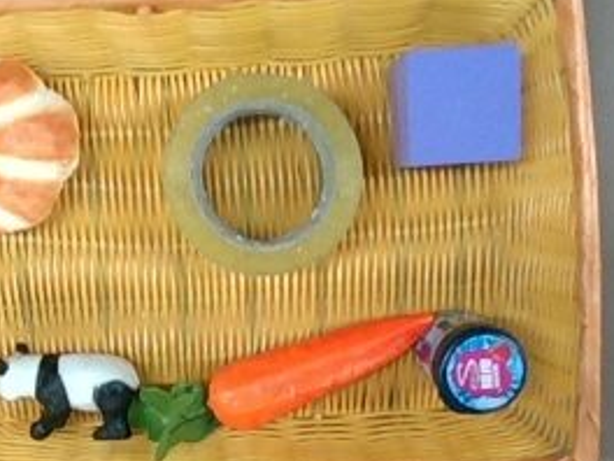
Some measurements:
How wide do my fingers need to spread to hold the tape at x=254, y=94 (mm)? Format: JSON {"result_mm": 109}
How far does the tape at x=254, y=94 sit from the tray at x=498, y=240 (mm)? Format: JSON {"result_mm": 174}
depth of the tape at x=254, y=94
[mm] Format: JSON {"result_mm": 490}
